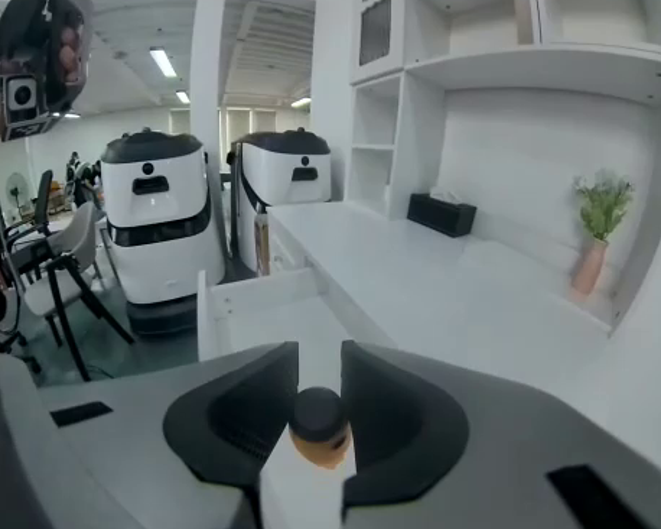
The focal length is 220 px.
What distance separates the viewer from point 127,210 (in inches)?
29.22

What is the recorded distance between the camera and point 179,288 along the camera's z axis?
104.5cm

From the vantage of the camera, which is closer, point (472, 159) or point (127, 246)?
point (472, 159)

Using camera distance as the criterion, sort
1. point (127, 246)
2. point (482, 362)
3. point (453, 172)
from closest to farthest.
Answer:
point (482, 362)
point (453, 172)
point (127, 246)

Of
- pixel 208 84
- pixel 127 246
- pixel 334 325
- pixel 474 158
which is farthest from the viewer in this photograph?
pixel 208 84

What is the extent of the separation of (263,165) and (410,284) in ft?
3.20

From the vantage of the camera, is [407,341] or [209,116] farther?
[209,116]

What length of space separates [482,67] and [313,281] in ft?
2.34

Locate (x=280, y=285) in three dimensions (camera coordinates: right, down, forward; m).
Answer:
(-0.114, 0.049, 0.495)

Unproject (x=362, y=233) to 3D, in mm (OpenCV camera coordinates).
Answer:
(94, -88, 618)

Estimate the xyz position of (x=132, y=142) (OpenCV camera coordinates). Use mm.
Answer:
(-862, -492, 642)

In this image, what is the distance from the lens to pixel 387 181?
3.257 feet

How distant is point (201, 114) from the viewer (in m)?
1.23

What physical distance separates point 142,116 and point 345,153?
5604 mm

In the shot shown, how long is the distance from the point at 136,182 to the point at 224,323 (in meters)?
0.83

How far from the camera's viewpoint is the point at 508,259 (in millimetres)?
508

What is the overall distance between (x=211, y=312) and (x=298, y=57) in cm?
356.1

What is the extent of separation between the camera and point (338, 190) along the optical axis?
1.39 m

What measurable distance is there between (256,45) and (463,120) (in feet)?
9.81

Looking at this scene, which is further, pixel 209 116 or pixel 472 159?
pixel 209 116

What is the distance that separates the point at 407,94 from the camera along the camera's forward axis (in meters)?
0.53

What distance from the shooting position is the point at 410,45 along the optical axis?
0.44m

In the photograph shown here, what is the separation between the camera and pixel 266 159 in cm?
102.0
